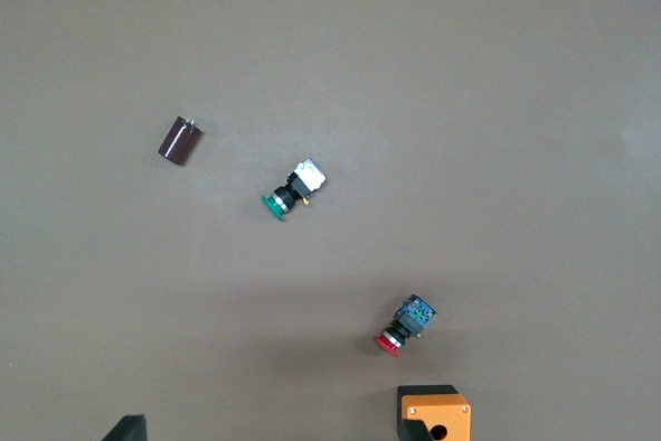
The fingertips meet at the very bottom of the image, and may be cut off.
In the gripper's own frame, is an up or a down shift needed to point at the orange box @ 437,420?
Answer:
Down.
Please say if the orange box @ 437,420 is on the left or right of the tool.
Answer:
Right.
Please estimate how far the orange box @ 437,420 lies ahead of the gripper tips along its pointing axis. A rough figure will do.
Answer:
34 cm.
